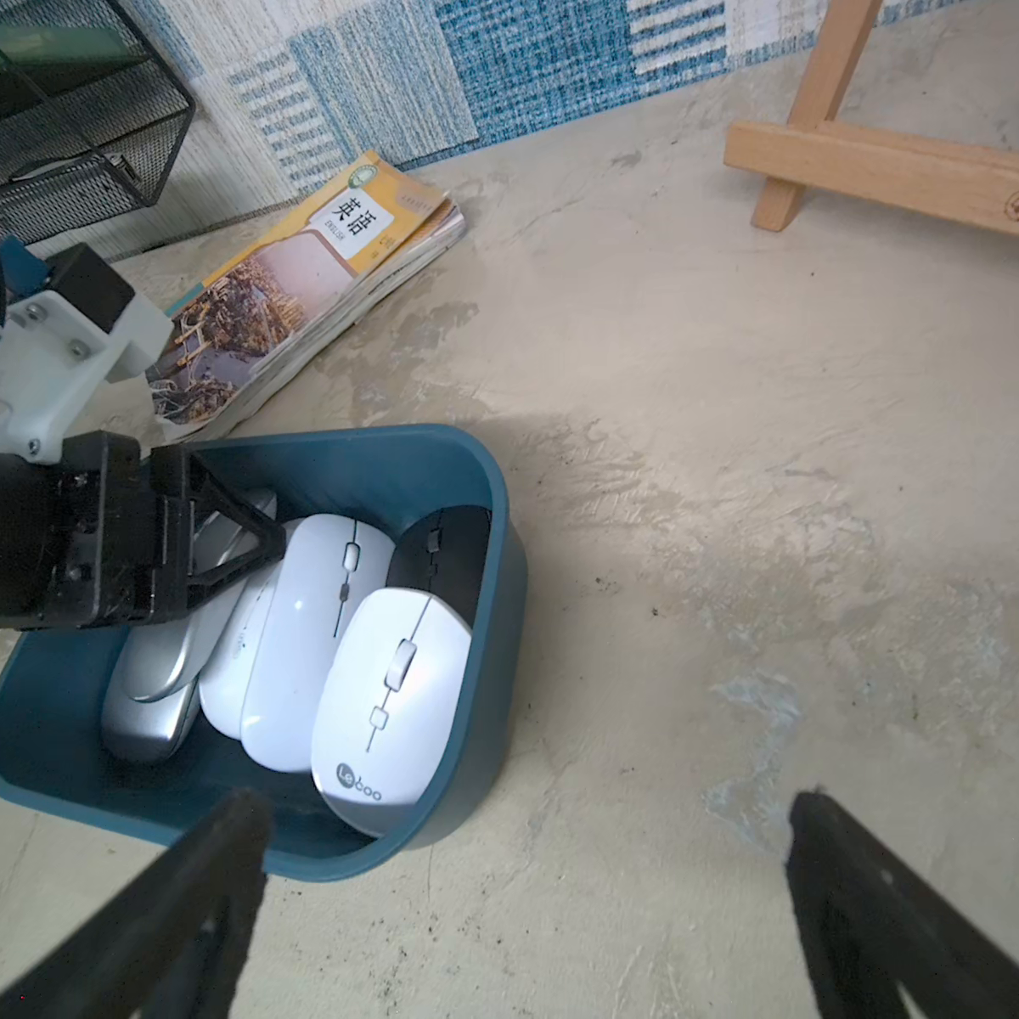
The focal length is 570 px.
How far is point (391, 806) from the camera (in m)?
0.212
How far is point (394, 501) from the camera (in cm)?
30.2
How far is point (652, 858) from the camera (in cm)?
20.9
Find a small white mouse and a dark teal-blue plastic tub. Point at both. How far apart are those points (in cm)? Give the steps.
Small white mouse: at (391, 695), depth ≈ 20.8 cm
Dark teal-blue plastic tub: at (380, 475), depth ≈ 28.8 cm
Gap across the image ≈ 8.2 cm
Depth gap = 28.8 − 20.8 = 8.0 cm
Straight-line distance = √(gap across the image² + depth gap²) = √(8.2² + 8.0²) = 11.5 cm
